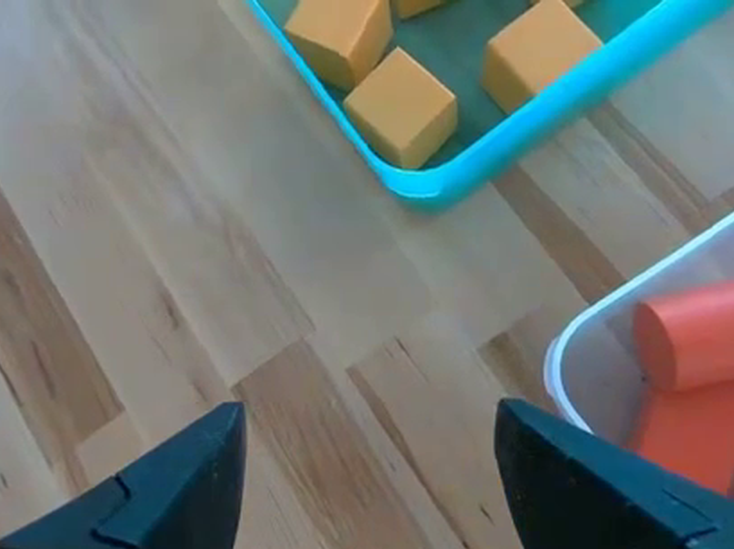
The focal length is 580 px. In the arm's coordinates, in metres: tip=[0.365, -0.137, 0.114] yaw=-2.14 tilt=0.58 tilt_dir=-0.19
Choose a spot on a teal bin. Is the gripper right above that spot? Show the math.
Teal bin: at (440, 45)
Where the gripper would land: (420, 425)
Error right in the picture ~ 0.012 m
Error up in the picture ~ 0.157 m
Picture right, in the arm's axes = (cos(yaw), sin(yaw)) = (cos(-2.14), sin(-2.14)) = (-0.539, -0.842)
Picture up, in the arm's axes = (-sin(yaw), cos(yaw)) = (0.842, -0.539)
Move = error right * picture right + error up * picture up = 0.012 * (-0.539, -0.842) + 0.157 * (0.842, -0.539) = (0.126, -0.095) m
Target = tip + move = (0.365, -0.137) + (0.126, -0.095) = (0.491, -0.232) m
Distance to move = sqrt(0.126**2 + (-0.095)**2) = 0.158 m
Lined up (within 0.02 m)? 0.158 >= 0.02, so no
